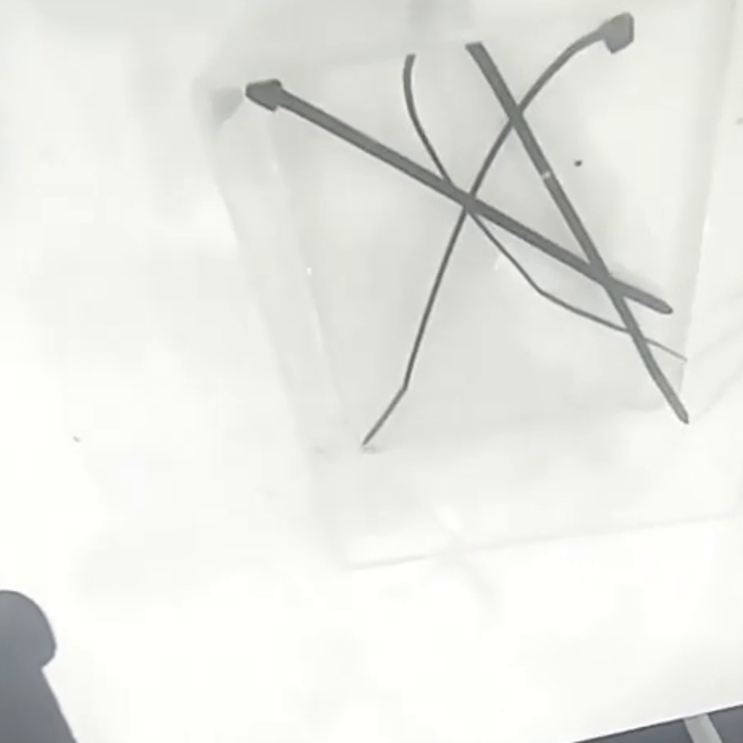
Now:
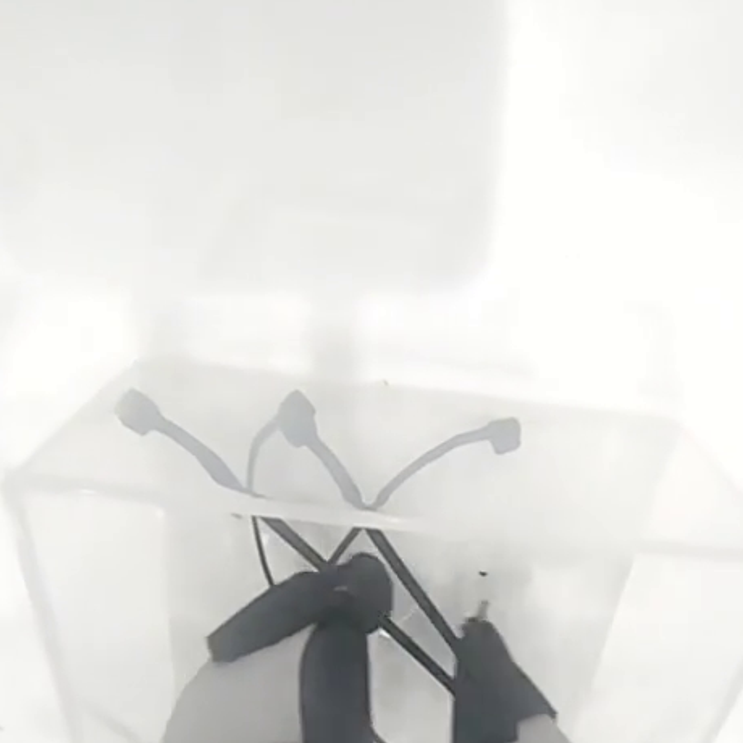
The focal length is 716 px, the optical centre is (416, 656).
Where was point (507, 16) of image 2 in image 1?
out of view
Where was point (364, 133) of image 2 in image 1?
out of view
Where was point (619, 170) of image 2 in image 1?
out of view
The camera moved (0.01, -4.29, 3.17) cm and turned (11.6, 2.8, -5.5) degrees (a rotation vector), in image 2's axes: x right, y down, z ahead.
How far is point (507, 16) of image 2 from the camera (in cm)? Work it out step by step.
Match in image 1: out of view, so can't triangulate
Depth ≈ 8.8 cm
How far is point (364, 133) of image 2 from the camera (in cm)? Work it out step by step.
Match in image 1: out of view, so can't triangulate
Depth ≈ 9.5 cm
